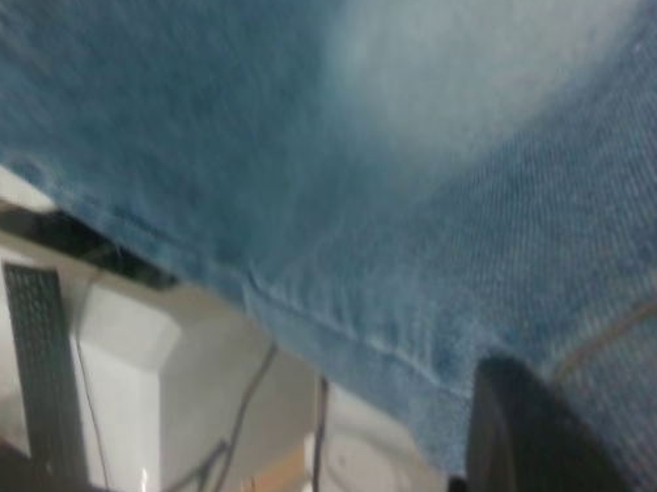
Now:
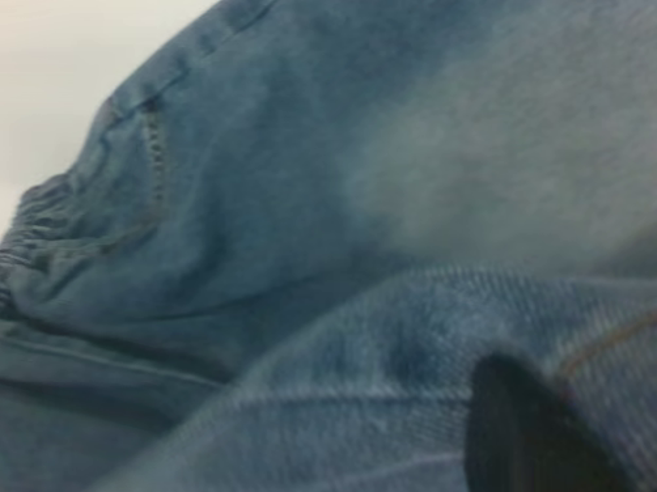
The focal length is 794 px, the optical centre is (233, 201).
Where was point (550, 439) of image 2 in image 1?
on the gripper
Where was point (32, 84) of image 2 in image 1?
out of view
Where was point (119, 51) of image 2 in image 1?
out of view
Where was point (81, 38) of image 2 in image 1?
out of view
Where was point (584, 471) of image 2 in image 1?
on the gripper
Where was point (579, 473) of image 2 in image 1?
on the gripper
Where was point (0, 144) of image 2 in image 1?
out of view
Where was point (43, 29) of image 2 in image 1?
out of view
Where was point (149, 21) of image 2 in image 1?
out of view
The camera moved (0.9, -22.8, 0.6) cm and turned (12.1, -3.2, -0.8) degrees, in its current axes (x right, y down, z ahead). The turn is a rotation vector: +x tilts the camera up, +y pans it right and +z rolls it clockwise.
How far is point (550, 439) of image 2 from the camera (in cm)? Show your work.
Match in image 1: it moves with the camera, so can't triangulate
Depth by eye ≈ 9.8 cm
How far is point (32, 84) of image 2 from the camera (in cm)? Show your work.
Match in image 1: out of view, so can't triangulate
Depth by eye ≈ 53.0 cm
